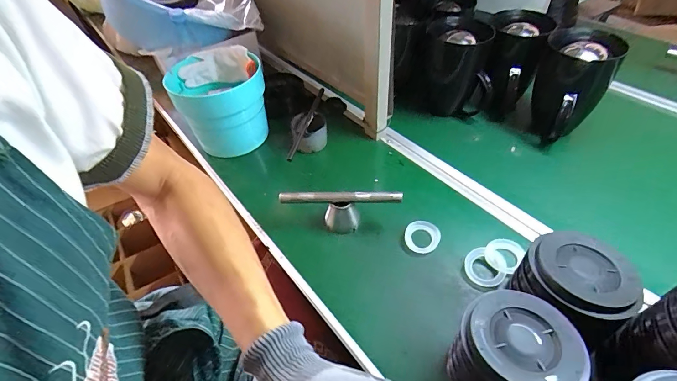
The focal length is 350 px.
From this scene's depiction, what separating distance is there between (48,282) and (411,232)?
19.29 inches

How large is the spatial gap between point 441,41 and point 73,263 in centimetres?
73.9

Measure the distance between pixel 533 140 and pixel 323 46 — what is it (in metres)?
0.516

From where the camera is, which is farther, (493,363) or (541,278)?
(541,278)

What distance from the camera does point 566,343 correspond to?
365 millimetres

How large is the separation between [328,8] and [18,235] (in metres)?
0.727

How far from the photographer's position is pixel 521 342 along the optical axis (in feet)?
1.222

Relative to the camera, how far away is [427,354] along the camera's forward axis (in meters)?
0.470

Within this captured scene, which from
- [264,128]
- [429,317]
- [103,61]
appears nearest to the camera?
[103,61]

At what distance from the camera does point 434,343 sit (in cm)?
47.4

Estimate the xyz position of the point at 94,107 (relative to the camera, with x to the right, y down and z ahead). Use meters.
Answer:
(-0.165, -0.056, 0.237)

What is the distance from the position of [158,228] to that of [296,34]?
0.727 m

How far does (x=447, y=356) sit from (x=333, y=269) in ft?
0.657

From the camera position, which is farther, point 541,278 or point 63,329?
point 541,278

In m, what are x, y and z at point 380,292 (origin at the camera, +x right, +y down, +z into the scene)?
(0.063, 0.152, 0.524)

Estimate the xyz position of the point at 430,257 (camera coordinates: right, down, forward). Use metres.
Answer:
(0.146, 0.107, 0.559)

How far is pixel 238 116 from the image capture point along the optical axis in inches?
29.31

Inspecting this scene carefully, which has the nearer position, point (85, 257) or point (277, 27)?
point (85, 257)

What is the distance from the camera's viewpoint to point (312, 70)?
0.936 meters

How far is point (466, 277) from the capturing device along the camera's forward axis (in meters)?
0.535

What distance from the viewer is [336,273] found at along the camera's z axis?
1.806 feet

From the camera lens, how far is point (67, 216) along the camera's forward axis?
202 mm

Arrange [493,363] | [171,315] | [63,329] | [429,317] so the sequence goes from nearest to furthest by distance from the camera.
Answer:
[63,329]
[493,363]
[171,315]
[429,317]
